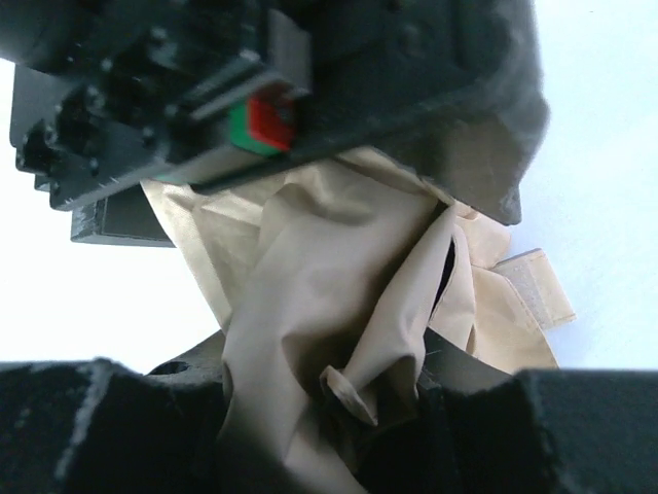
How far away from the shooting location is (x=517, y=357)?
6.67 inches

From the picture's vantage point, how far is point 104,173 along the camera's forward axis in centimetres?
7.8

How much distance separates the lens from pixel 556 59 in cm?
19.9

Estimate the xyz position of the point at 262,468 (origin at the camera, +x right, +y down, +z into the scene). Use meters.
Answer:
(-0.011, 0.038, 0.068)

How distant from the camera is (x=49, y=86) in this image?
3.12 inches

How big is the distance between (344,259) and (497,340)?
116 millimetres

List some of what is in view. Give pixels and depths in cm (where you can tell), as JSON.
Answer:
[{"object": "flat beige strap", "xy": [529, 293]}, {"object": "umbrella", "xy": [309, 289], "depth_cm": 8.4}]

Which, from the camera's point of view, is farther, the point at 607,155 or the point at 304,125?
the point at 607,155

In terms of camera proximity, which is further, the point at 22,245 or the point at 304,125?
the point at 22,245

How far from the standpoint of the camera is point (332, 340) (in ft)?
0.290

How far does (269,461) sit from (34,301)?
0.177 metres

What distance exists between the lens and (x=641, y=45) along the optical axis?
194mm

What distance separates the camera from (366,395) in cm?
7.9

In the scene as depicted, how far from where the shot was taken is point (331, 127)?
0.061 meters

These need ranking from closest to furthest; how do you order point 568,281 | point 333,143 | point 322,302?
point 333,143, point 322,302, point 568,281

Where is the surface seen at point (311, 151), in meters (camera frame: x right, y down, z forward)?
(-0.003, -0.015, 0.064)

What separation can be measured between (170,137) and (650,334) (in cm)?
19.9
